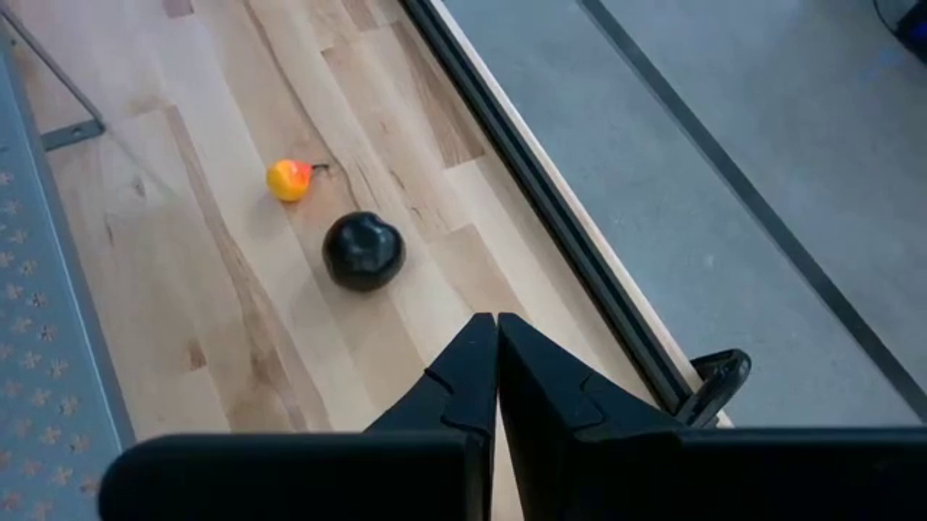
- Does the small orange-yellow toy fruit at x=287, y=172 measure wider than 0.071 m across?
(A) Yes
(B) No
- B
